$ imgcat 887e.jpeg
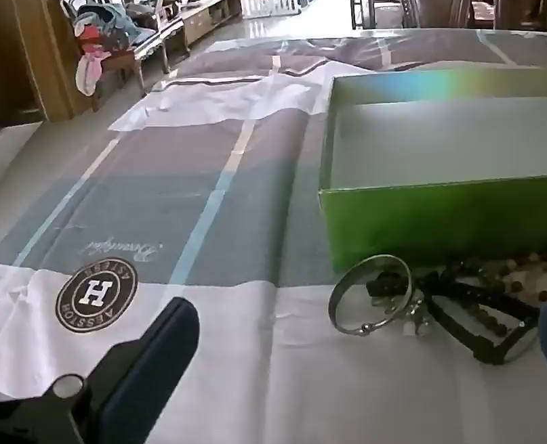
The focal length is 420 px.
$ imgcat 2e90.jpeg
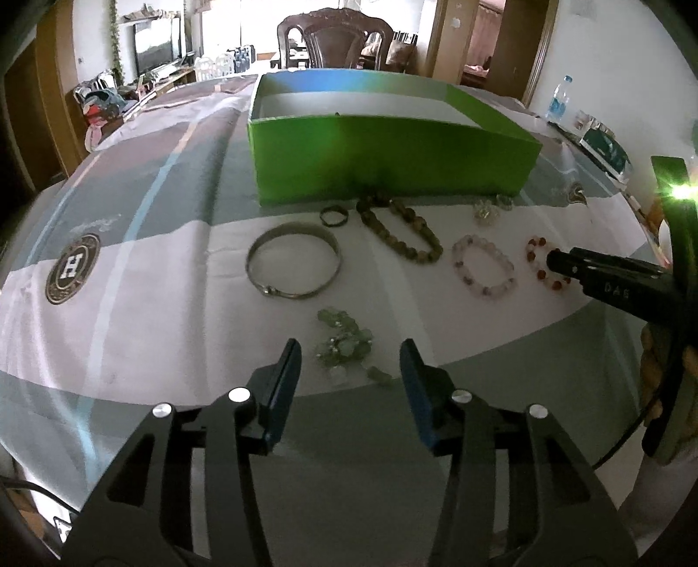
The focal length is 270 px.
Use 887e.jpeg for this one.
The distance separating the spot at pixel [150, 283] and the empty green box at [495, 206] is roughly 26.9 centimeters.
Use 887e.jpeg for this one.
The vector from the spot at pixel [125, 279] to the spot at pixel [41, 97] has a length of 347.7 centimeters.
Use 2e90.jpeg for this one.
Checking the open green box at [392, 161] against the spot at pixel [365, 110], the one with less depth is the open green box at [392, 161].
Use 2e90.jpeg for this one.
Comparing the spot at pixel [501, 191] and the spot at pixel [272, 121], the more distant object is the spot at pixel [501, 191].
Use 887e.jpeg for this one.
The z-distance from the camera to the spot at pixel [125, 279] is 34.2 centimeters.
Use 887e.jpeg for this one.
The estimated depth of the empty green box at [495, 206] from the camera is 24.2 centimeters.
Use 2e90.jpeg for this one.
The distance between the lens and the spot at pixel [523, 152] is 20.5 centimeters.
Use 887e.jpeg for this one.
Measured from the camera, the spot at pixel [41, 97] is 305.9 centimeters away.
